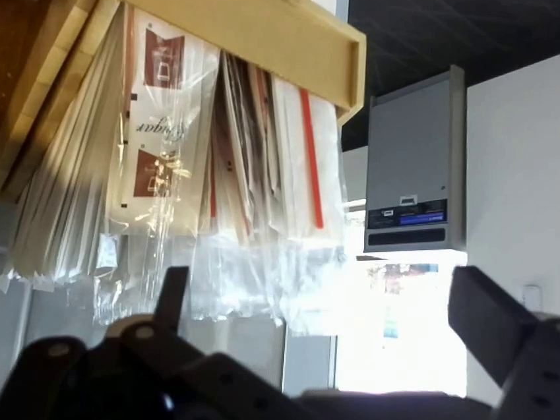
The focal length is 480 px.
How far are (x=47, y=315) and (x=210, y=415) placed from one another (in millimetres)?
304

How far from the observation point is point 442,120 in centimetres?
253.6

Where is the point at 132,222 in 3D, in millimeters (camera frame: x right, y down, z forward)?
(-80, 7, 254)

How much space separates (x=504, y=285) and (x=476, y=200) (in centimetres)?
42.0

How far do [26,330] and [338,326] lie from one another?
0.221 metres

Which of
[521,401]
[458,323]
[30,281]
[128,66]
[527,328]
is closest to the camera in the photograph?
[521,401]

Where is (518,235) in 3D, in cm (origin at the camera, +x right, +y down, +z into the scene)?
(100.4, 11.1, 217.1)

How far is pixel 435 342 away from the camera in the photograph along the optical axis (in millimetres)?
2476

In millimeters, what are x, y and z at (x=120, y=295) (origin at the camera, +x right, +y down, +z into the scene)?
(-94, 50, 276)

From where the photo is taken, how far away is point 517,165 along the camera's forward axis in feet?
7.474

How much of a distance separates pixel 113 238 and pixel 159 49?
10.2 centimetres

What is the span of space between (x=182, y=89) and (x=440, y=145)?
95.06 inches

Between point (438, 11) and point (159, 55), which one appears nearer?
point (159, 55)

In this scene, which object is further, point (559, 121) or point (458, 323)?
point (559, 121)

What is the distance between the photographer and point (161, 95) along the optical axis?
0.240 m

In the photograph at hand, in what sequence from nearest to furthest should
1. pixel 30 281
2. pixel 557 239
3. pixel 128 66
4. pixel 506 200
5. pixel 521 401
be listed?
pixel 521 401
pixel 128 66
pixel 30 281
pixel 557 239
pixel 506 200

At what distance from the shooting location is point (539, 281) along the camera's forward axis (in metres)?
2.059

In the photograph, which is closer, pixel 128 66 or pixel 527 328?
pixel 527 328

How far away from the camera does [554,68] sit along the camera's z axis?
90.67 inches

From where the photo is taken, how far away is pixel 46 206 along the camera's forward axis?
0.845 ft

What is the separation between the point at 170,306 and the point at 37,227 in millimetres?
174

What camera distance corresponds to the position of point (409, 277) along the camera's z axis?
2.682 meters

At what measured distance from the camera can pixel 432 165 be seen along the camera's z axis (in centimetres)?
248.8
